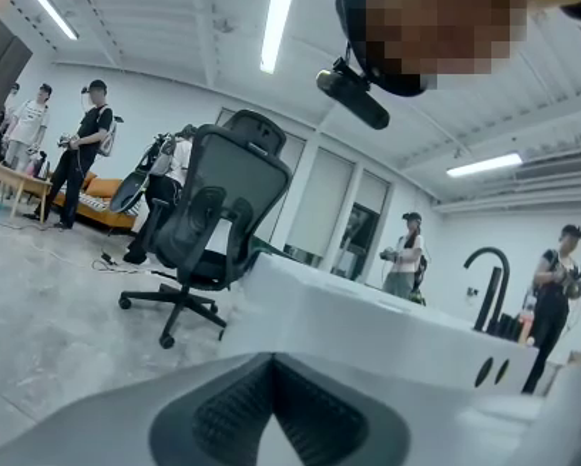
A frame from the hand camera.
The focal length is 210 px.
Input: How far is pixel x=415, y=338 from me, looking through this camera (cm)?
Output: 35.0 cm
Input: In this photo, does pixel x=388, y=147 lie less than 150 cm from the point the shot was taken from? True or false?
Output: false
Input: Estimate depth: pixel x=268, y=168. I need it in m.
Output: 0.969 m
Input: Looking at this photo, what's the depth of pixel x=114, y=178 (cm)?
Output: 253.1 cm
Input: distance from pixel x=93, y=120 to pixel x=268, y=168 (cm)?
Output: 214.0 cm
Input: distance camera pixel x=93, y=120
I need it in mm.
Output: 1529 mm
